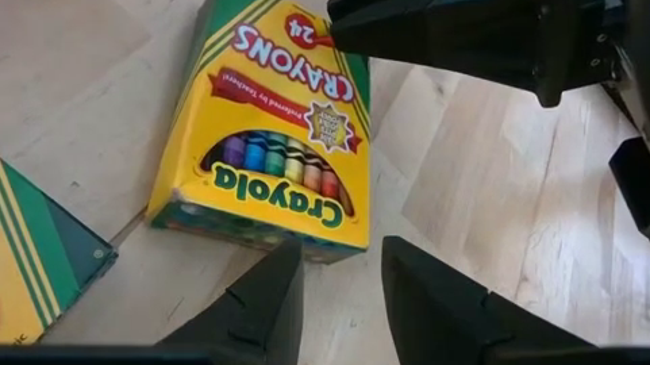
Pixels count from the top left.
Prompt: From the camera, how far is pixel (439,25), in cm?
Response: 14.7 cm

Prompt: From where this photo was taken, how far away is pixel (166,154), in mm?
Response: 138 mm

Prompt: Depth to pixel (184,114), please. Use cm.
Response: 13.9 cm

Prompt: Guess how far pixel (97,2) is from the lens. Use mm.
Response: 156 mm

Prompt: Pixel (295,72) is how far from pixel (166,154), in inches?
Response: 2.3 in

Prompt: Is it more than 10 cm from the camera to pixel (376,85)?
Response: yes

